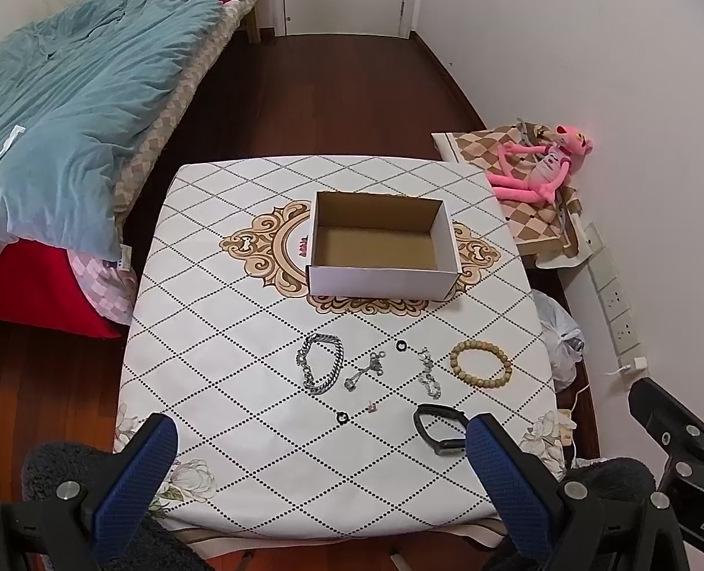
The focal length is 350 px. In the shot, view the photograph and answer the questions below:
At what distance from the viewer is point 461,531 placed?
363 mm

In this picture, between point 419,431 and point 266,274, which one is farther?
point 266,274

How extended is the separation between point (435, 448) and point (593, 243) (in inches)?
30.54

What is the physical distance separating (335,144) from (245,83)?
73.7 centimetres

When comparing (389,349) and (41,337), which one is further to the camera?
(41,337)

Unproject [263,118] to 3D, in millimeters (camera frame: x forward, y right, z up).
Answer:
(1375, -370, 740)

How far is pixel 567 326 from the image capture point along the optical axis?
769 mm

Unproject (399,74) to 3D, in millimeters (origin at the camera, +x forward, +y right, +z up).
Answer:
(1709, 288, 1194)

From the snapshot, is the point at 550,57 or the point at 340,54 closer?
the point at 550,57

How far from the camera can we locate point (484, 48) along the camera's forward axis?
1.20m

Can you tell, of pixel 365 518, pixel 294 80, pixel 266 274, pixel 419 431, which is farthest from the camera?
pixel 294 80

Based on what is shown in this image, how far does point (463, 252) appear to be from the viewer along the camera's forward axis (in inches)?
20.00

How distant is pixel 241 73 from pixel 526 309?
6.176 ft

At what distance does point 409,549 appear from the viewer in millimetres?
631

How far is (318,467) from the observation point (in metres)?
0.34

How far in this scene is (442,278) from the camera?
16.18 inches

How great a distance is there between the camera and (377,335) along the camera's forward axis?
429mm

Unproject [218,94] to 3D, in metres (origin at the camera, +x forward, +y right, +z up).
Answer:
(1.482, -0.639, 0.976)

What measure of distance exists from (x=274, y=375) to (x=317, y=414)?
6.8 centimetres

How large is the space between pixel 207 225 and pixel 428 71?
1883 mm

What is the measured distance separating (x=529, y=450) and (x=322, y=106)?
1.53m

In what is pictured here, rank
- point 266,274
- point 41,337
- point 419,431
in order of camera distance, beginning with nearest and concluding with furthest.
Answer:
point 419,431 → point 266,274 → point 41,337

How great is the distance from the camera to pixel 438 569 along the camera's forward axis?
607mm
